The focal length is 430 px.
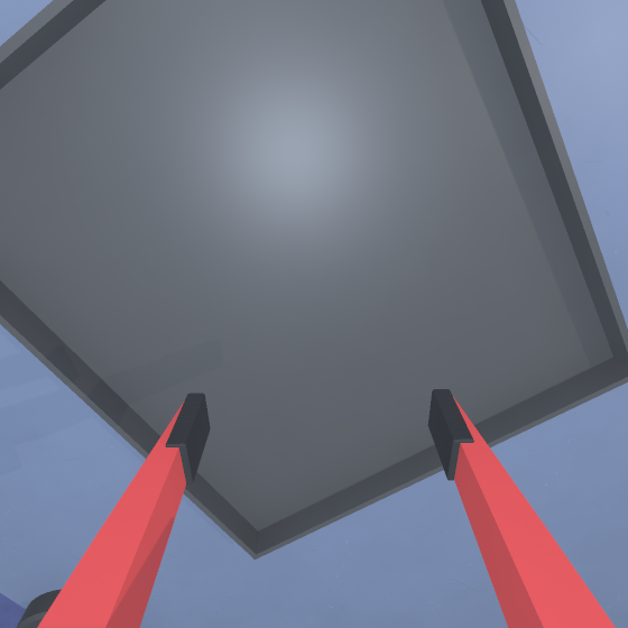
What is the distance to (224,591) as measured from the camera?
36.4 centimetres

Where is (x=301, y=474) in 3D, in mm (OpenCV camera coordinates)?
(-9, 115, 308)

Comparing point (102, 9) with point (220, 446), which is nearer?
point (102, 9)

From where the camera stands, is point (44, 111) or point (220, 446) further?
point (220, 446)

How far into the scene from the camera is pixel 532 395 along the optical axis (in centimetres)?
28.8

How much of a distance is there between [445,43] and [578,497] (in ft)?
1.10

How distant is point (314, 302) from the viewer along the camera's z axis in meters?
0.25

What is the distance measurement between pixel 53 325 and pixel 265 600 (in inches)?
11.45

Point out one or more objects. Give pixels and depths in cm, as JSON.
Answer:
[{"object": "tray", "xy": [298, 238], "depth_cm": 23.6}]

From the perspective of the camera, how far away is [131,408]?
27.7 cm

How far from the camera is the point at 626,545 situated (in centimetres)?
36.3

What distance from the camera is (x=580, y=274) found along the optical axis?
252 millimetres

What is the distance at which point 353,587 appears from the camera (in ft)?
1.21

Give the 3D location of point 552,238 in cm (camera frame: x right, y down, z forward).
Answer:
(13.4, -4.3, 24.2)

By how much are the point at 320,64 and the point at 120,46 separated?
0.297 feet

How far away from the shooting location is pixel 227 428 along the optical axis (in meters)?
0.29

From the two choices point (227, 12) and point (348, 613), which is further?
point (348, 613)

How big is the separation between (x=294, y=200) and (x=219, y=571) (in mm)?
306
